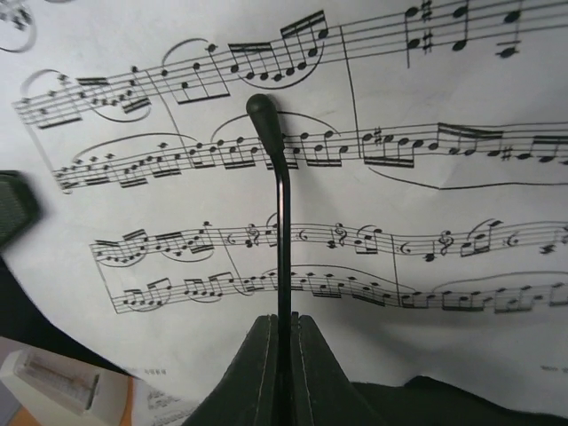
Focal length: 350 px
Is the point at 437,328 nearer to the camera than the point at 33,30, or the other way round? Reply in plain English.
Comparing how far the point at 33,30 and the point at 437,328 are from the camera, the nearer is the point at 33,30.
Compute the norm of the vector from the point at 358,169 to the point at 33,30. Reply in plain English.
The point at 33,30 lies at a distance from the point at 358,169 of about 9 cm.
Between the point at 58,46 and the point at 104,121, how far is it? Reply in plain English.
The distance separating the point at 104,121 and the point at 58,46 is roughly 2 cm.
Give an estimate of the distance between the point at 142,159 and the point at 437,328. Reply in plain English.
Going straight from the point at 142,159 to the point at 437,328 covers 10 cm.
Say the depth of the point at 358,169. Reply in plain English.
The camera's distance to the point at 358,169 comes out to 9 cm.
